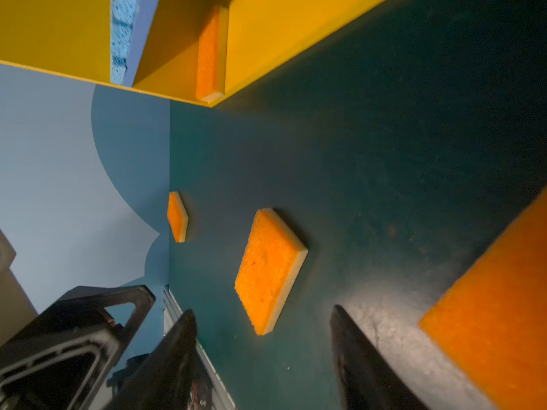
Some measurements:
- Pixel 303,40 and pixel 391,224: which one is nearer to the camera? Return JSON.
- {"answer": "pixel 391,224"}
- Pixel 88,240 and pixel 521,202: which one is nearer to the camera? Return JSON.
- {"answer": "pixel 521,202"}
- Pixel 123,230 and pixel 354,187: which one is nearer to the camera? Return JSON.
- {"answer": "pixel 354,187"}
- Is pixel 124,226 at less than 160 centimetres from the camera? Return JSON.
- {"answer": true}
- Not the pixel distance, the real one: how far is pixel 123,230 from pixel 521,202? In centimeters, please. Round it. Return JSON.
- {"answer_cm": 81}
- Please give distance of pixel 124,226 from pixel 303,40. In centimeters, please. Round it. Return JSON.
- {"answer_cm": 71}
